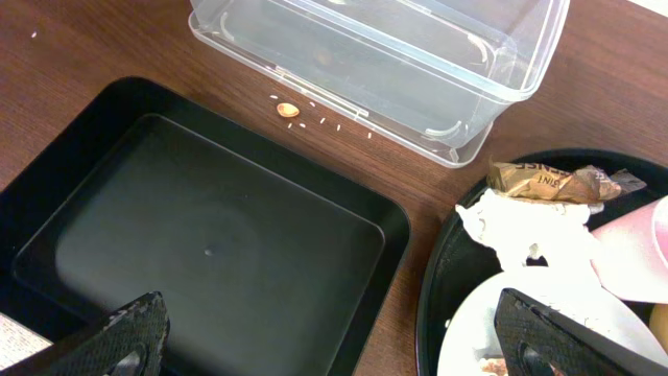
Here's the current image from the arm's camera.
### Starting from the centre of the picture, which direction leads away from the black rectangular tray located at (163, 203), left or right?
right

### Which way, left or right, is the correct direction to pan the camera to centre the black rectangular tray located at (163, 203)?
left

